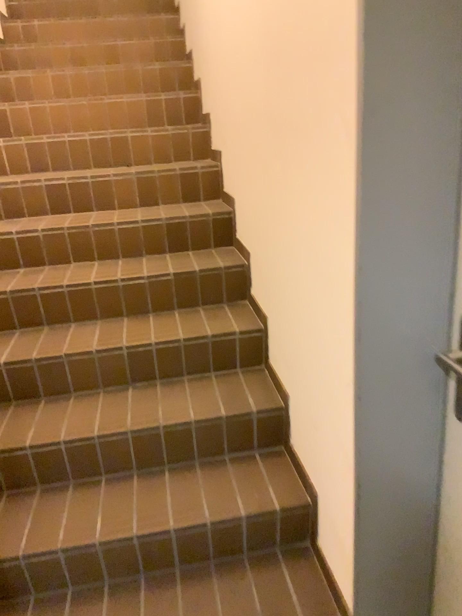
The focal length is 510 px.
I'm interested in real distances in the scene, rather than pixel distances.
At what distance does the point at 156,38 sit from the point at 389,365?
10.3 ft

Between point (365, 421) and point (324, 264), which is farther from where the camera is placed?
point (324, 264)

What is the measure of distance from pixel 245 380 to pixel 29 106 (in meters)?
2.02

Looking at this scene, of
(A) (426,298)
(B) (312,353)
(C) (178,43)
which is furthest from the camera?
(C) (178,43)

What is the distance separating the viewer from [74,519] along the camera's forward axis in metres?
1.54

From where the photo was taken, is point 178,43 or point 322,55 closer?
point 322,55

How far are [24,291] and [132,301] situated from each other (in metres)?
0.42

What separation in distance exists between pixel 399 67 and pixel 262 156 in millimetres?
870

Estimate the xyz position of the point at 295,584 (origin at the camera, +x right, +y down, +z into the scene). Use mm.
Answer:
(190, 815, 1467)

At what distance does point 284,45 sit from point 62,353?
1255 millimetres

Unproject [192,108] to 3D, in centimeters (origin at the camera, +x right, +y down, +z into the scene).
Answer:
(-21, -109, 289)

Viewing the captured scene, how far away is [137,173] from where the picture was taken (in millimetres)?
2588

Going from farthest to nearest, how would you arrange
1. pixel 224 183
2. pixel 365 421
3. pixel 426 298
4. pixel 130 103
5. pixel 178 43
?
pixel 178 43 > pixel 130 103 > pixel 224 183 > pixel 365 421 > pixel 426 298

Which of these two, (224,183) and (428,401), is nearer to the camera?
(428,401)

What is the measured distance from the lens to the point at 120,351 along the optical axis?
1.86 meters

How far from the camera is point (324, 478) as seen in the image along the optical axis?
144cm

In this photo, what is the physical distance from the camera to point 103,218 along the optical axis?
239cm

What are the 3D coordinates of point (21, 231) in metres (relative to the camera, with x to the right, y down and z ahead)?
(-0.93, -0.31, 2.27)

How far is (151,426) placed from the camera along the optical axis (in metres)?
1.68

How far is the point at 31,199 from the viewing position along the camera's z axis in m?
2.42

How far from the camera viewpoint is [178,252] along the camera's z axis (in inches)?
90.7

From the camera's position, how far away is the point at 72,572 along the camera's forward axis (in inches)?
57.9

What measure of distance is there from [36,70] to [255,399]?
8.16 feet
